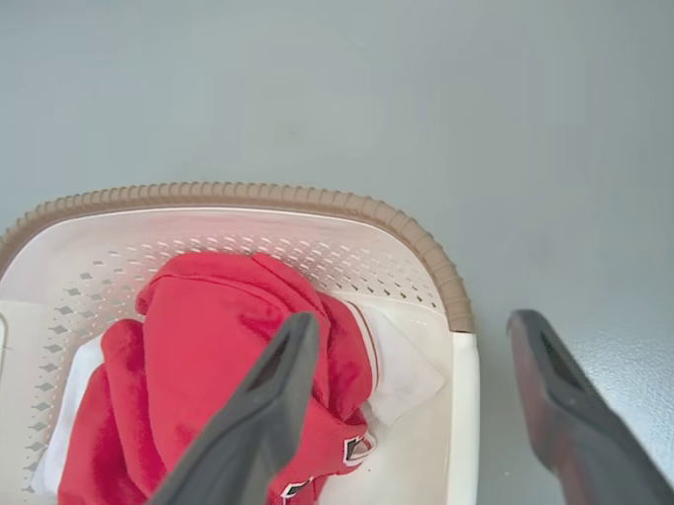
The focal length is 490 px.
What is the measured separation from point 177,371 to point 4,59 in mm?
582

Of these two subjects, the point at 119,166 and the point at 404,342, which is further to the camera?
the point at 119,166

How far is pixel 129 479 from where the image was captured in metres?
0.273

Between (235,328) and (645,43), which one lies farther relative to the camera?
(645,43)

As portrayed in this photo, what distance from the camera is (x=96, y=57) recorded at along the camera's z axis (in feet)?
1.875

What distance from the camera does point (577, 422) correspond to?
7.4 centimetres

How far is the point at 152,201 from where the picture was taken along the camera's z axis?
0.923 ft

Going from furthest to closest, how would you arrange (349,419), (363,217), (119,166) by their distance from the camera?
(119,166), (349,419), (363,217)

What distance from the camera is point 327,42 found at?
44.4 centimetres

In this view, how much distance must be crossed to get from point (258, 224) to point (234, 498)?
21.0 centimetres

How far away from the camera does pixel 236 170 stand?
1.467ft

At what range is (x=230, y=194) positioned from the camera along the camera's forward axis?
0.253 metres

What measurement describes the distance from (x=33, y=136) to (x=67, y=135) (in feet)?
0.183

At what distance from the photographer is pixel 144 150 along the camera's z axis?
1.646 ft

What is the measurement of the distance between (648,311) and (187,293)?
27.6cm

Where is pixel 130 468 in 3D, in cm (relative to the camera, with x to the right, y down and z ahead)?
(-11.0, 11.6, 26.4)

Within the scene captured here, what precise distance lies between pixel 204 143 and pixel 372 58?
17.2 centimetres

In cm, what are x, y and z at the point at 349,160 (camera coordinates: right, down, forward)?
(1.1, -7.4, 40.2)

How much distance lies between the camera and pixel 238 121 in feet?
1.515

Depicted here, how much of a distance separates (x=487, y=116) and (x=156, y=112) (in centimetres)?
32.5

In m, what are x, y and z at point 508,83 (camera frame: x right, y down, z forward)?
(0.129, -0.127, 0.362)

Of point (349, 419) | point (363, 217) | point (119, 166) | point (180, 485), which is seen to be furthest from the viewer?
point (119, 166)

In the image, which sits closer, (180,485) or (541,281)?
(180,485)
